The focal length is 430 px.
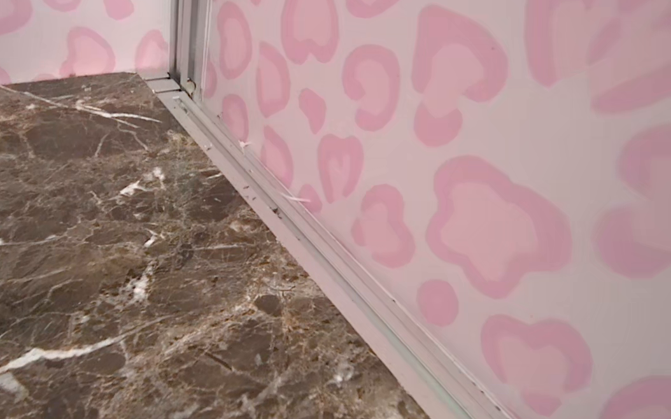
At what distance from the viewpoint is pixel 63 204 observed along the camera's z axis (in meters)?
0.264

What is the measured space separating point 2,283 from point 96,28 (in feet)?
1.030

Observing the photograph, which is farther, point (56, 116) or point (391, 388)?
point (56, 116)

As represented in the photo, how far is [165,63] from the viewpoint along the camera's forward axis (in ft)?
1.624

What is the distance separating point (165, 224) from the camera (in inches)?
11.00

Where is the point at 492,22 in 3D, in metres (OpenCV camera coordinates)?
(0.085, -0.099, 0.281)

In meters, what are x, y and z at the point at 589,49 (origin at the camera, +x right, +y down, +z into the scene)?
(0.121, -0.073, 0.253)

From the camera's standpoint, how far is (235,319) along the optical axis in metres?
0.241

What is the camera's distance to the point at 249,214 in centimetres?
31.3

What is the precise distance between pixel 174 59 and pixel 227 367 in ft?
1.296

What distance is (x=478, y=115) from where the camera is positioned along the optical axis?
297 millimetres

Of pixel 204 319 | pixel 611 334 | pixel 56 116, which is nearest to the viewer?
pixel 204 319

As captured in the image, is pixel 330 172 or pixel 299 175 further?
pixel 299 175

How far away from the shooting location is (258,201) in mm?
328

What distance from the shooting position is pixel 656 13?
23.4cm

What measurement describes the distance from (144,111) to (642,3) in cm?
34.5

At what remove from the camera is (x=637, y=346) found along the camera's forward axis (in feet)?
0.864

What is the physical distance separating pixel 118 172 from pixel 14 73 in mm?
202

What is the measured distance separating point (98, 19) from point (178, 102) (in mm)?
114

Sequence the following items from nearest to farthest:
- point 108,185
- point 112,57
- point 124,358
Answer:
point 124,358 → point 108,185 → point 112,57

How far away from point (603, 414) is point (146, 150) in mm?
349

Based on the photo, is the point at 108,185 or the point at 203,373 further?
the point at 108,185

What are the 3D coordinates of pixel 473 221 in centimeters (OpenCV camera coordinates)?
(8.6, 0.9, 31.2)
